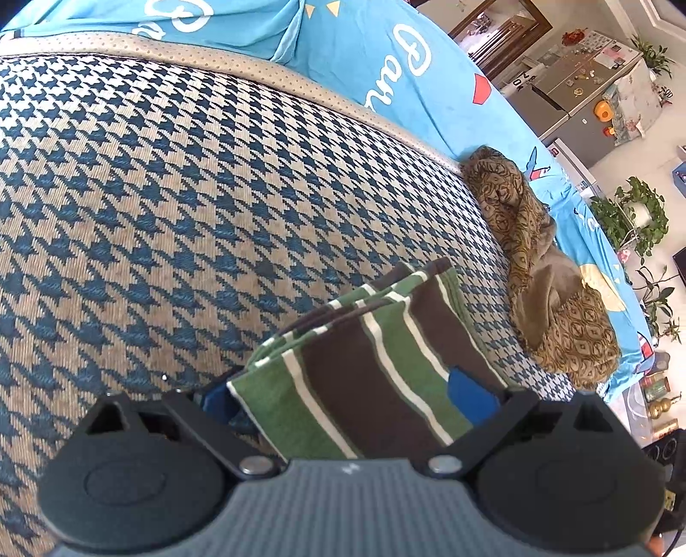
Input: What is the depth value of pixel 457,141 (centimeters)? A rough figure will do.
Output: about 50 cm
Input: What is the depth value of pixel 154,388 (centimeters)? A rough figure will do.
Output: about 12 cm
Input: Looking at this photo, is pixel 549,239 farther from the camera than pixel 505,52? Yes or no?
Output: no
